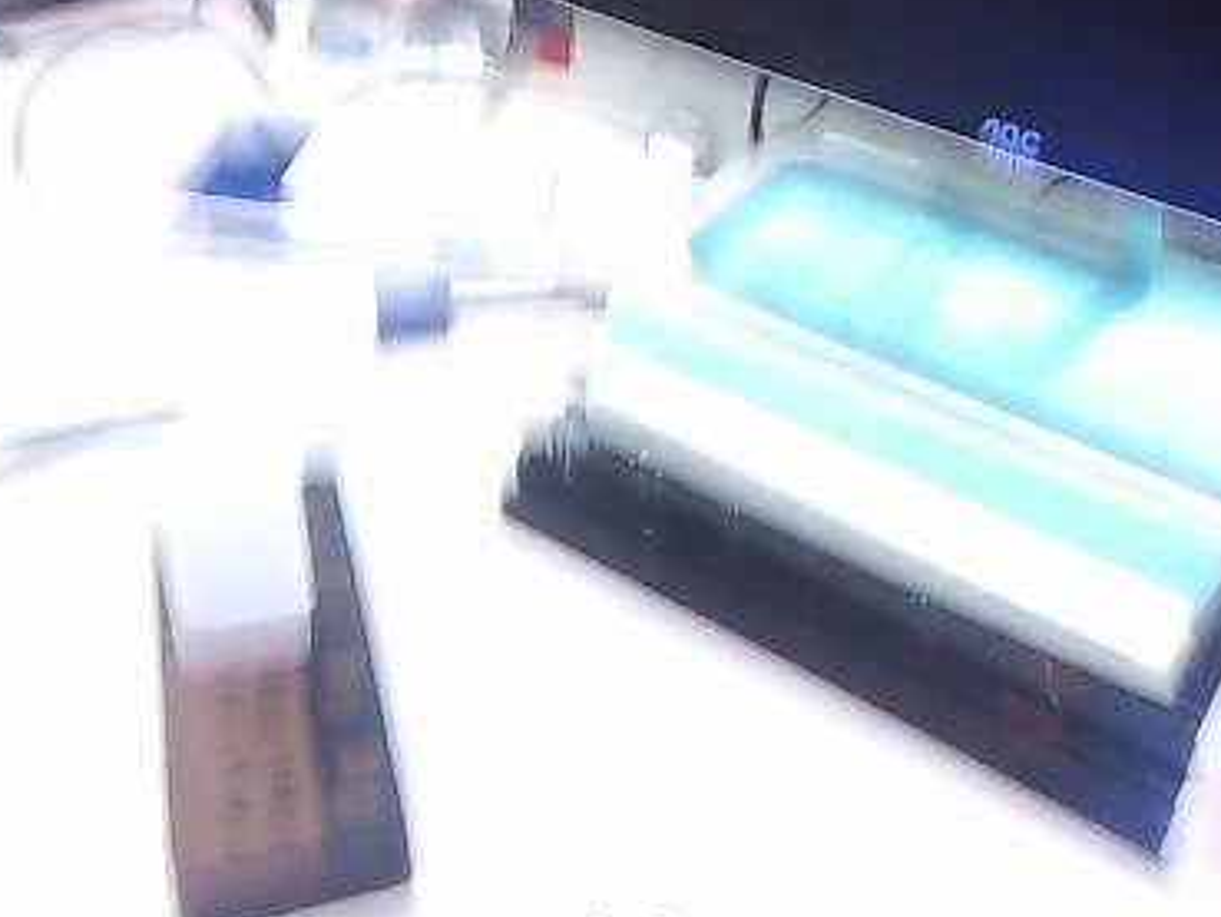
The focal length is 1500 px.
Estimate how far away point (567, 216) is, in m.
0.84
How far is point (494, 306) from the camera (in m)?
0.78
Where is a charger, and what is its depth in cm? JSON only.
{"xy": [239, 547], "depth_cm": 49.2}
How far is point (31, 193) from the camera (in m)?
0.84
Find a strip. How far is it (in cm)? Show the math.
Location: (276, 746)
Opposite edges: (227, 506), (300, 907)
Apparent span = √((300 - 227)² + (907 - 506)²) = 408 px
Real span ≈ 12.6 cm
Distance = focal length × real span / apparent span = 1500 × 12.6 / 408 = 46.3 cm
